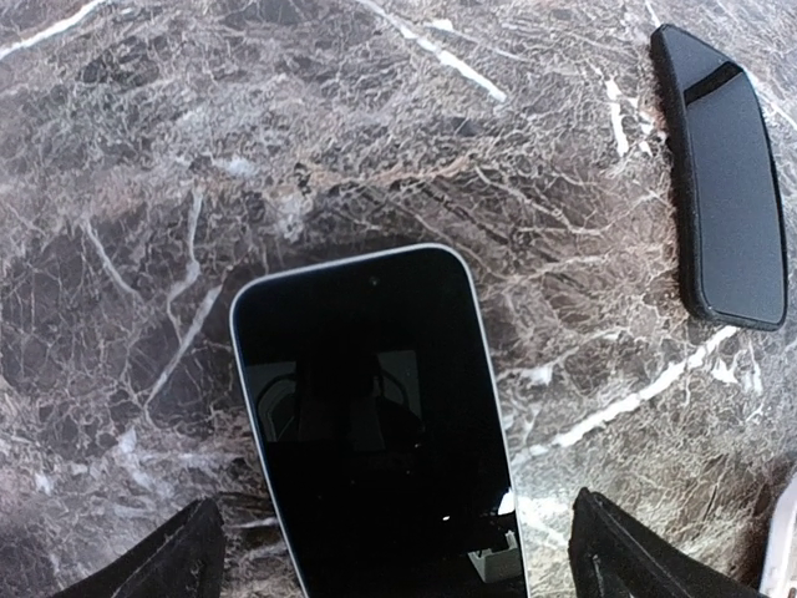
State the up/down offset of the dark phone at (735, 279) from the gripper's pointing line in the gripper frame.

3.9 cm up.

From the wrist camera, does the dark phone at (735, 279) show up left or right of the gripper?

Right.

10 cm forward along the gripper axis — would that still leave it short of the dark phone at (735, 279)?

No.

